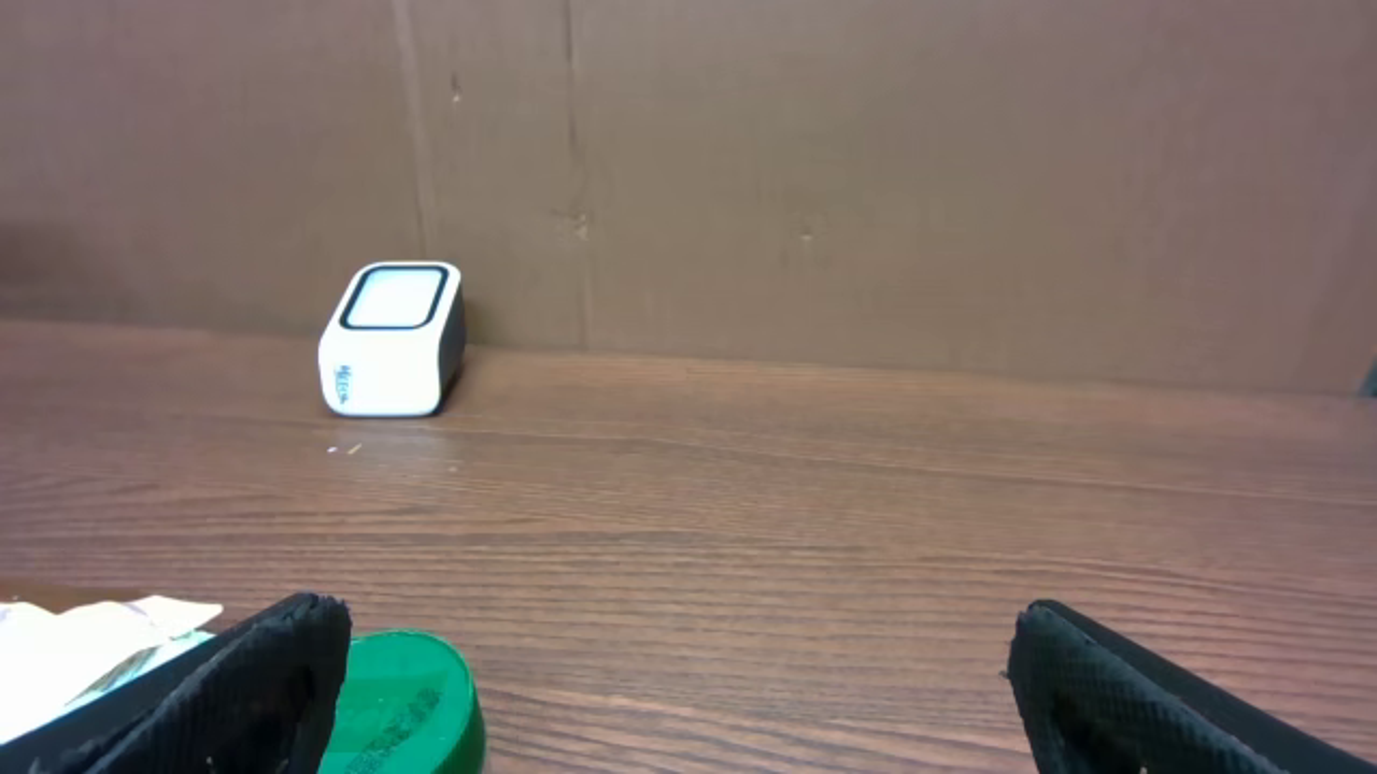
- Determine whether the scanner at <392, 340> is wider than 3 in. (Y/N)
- Y
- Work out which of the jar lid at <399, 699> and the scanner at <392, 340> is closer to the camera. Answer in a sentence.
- Comparing the jar lid at <399, 699> and the scanner at <392, 340>, the smaller distance from the camera belongs to the jar lid.
